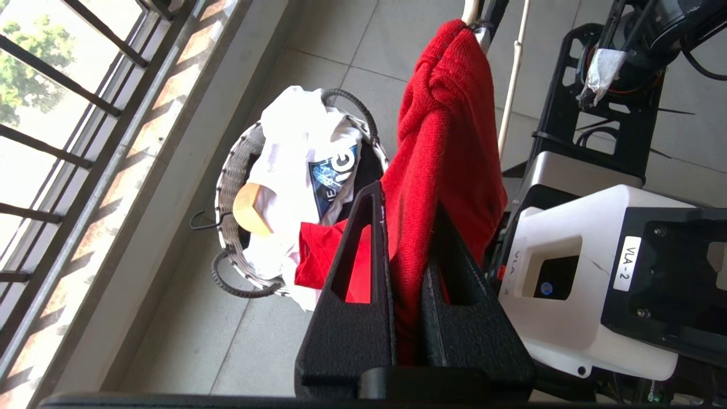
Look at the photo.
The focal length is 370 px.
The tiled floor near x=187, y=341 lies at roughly 103.8 centimeters from the camera.
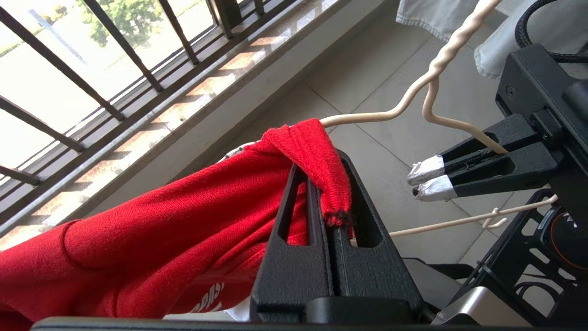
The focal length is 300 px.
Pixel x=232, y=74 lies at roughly 91.9 centimeters from the camera.
